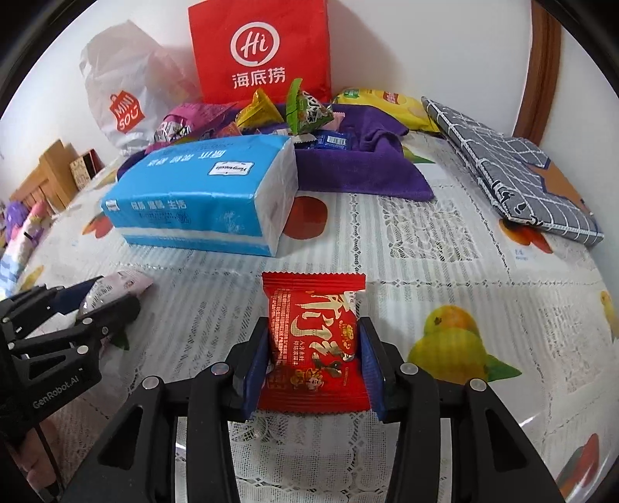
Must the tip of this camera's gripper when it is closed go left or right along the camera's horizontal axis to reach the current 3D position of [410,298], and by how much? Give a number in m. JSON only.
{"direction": "right", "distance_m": 0.057}

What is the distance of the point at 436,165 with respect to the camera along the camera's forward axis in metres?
0.24

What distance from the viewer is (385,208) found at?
190 mm

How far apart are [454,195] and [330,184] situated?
126 mm

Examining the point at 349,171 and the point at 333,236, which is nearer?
the point at 333,236

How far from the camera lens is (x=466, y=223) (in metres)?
0.18

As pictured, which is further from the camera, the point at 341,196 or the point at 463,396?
the point at 341,196

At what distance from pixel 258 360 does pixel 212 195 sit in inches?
3.55

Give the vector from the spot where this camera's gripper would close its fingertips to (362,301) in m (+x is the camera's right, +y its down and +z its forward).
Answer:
(0.027, -0.014, 0.007)

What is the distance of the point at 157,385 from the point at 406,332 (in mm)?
121

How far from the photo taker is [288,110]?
0.23m

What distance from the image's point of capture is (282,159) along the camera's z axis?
15.2 centimetres

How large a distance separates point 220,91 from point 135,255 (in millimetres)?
328

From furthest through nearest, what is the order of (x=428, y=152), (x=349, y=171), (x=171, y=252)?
(x=428, y=152), (x=349, y=171), (x=171, y=252)

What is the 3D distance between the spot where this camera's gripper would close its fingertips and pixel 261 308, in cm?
3.4

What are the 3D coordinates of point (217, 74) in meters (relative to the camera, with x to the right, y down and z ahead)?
(-0.165, -0.322, 0.287)

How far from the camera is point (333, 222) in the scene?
0.591 ft

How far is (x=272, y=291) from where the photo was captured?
11.6 cm

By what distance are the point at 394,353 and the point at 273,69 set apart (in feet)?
1.32

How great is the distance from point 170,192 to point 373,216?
0.15 meters

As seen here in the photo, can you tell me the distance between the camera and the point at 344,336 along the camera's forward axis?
3.93 inches

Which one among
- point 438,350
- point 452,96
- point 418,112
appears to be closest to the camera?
point 438,350

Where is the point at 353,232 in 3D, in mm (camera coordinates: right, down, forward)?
(29, -23, 172)

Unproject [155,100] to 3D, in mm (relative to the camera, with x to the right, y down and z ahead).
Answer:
(-287, -296, 282)

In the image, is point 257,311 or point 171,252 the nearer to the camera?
point 257,311

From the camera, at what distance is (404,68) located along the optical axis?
1.072 ft

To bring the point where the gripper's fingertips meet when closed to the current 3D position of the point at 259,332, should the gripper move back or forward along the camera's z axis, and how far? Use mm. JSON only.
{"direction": "back", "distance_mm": 32}
